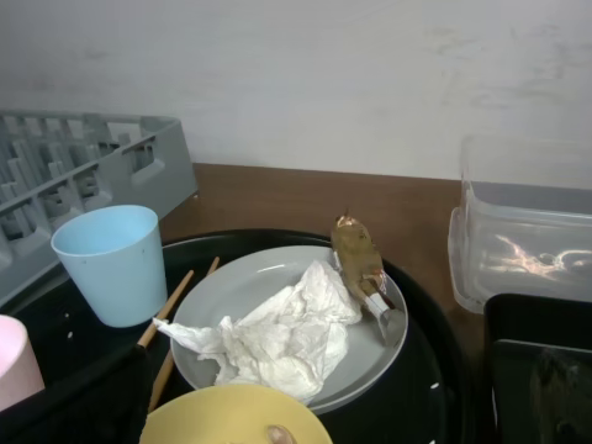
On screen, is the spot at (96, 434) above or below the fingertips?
below
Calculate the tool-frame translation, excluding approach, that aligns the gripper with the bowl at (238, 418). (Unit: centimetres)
left: 6.0 centimetres and down: 13.2 centimetres
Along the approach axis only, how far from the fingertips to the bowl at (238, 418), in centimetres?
9.2 centimetres
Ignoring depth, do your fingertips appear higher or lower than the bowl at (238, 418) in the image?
higher
